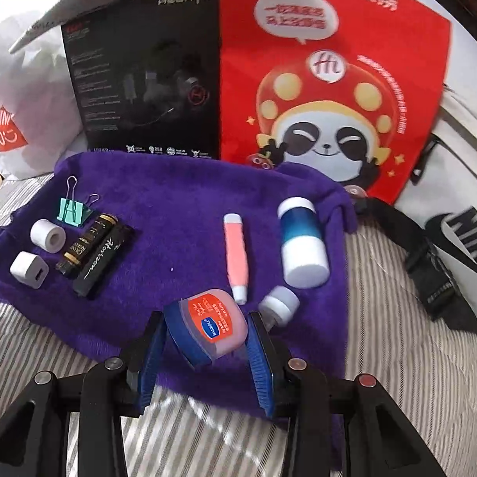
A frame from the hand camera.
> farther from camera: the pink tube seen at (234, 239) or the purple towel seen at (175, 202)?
That would be the purple towel.
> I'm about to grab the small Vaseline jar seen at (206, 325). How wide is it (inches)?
Close to 1.4 inches.
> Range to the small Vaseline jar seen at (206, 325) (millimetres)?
It's about 107 millimetres away.
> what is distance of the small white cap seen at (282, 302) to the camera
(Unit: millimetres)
The depth is 156 millimetres.
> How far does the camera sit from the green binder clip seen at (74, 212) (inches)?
Roughly 9.1 inches from the viewpoint.
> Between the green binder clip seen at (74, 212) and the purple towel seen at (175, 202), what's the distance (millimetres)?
It comes to 114 millimetres.
